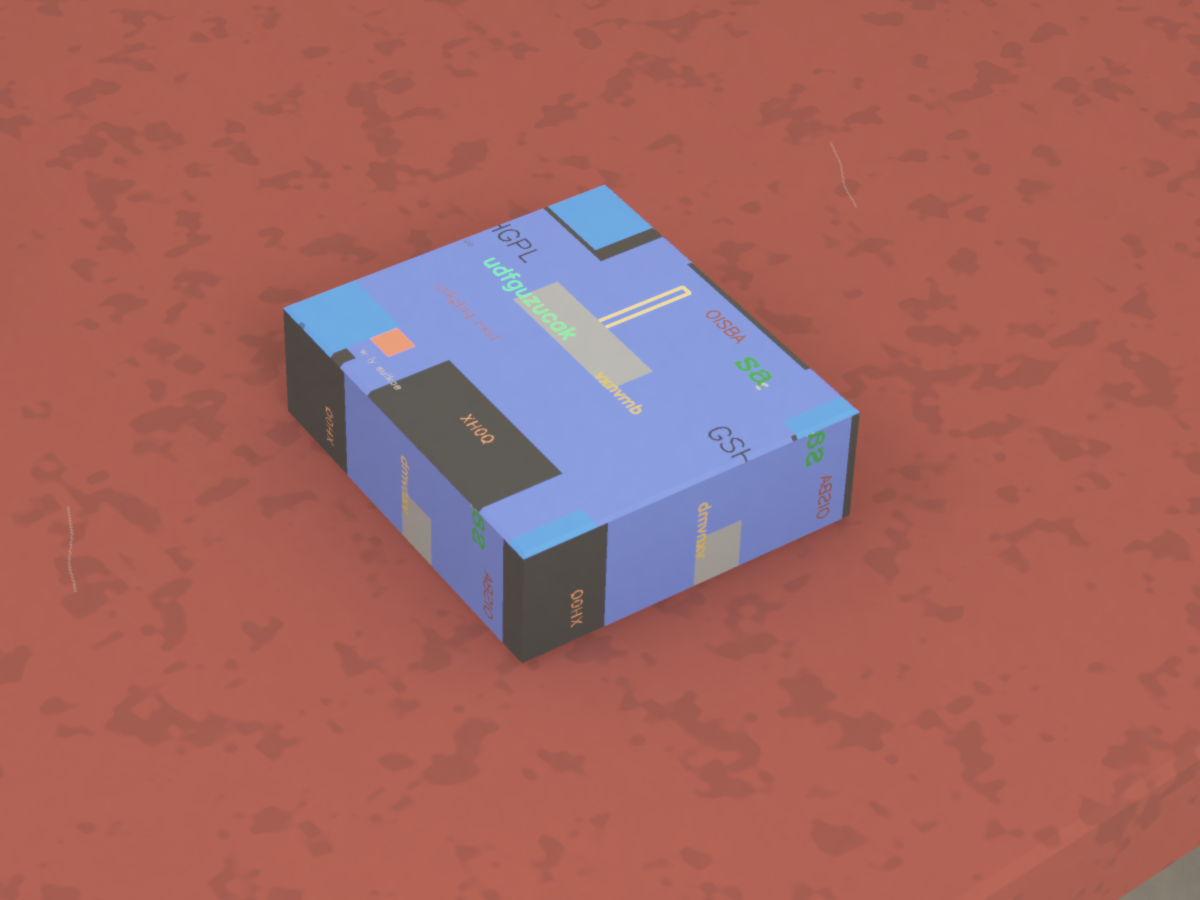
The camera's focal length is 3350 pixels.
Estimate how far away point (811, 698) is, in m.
0.604
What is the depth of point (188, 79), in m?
0.746
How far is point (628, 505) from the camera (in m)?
0.601
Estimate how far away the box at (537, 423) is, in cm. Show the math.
Physical size ≈ 8.1 cm
Edge pixels: (371, 499), (759, 324)
Size in pixels = √((759 - 371)² + (499 - 324)²) = 426 px
Depth = focal length · physical size / size in pixels = 3350 · 8.1 / 426 = 63.7 cm
